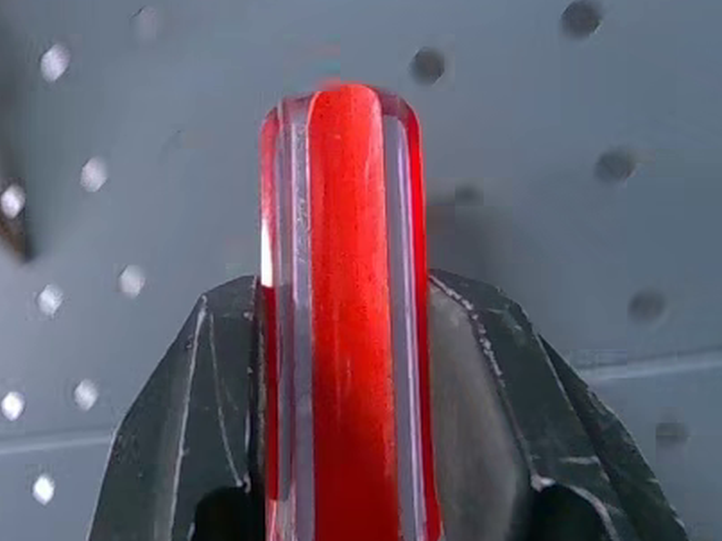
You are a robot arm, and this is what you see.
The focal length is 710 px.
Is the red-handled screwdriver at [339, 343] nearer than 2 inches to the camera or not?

no

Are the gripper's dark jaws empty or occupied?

Occupied

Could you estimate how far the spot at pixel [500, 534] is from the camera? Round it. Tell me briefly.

That's 3 inches.

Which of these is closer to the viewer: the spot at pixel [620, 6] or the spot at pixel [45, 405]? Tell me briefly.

Looks like the spot at pixel [620, 6].

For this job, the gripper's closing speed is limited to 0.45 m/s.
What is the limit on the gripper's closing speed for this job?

The closing speed is limited to 0.45 m/s.

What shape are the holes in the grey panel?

The holes are round.

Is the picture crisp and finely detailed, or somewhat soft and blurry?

The picture is somewhat soft and blurry.

